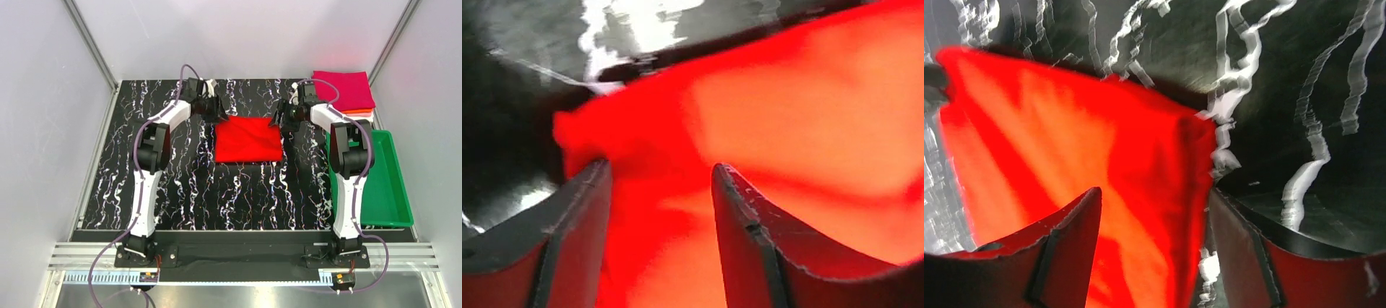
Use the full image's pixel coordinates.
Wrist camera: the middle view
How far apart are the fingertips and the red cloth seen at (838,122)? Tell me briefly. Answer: The distance from the fingertips to the red cloth seen at (838,122) is 0.095 metres.
